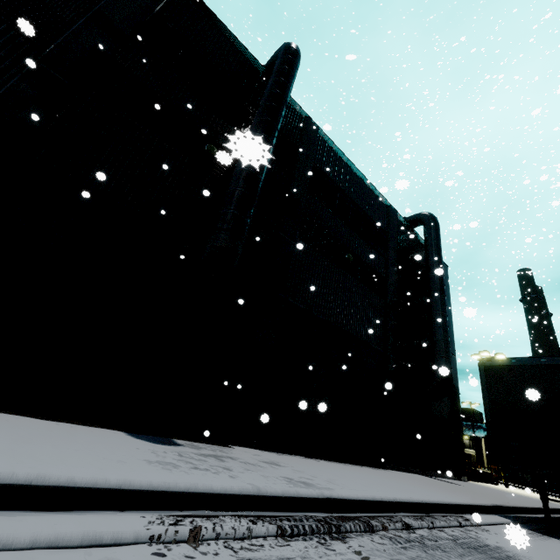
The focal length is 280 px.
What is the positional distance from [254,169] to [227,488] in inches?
308

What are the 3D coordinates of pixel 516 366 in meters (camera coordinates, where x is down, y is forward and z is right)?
(2.46, 8.01, 6.77)

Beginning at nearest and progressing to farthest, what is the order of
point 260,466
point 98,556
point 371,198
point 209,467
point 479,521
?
point 98,556, point 209,467, point 260,466, point 479,521, point 371,198

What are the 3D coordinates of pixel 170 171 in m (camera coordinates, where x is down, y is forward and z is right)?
(-3.40, 8.73, -3.42)

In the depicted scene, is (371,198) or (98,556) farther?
(371,198)

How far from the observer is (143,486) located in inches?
98.5

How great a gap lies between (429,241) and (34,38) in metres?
19.8

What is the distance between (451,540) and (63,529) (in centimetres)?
508

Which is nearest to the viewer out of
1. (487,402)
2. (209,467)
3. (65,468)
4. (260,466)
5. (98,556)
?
(98,556)

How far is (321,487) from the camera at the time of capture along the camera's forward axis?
4.20 meters

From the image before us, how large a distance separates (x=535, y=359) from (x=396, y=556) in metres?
7.60

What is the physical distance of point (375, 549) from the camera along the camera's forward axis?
3.02m

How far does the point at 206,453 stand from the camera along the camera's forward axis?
17.1 ft

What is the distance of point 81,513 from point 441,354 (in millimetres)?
16256

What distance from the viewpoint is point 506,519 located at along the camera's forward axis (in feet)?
22.3

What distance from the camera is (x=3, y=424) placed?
3.81 meters

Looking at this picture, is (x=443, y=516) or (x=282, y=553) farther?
(x=443, y=516)

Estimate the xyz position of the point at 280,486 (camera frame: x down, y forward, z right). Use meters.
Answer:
(2.59, 3.51, 0.01)

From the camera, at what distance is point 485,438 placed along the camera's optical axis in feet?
160

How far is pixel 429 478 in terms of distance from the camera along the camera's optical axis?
12500 mm

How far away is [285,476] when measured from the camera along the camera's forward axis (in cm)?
469

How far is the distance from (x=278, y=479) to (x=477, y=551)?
2.86 meters

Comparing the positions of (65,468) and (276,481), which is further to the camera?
(276,481)
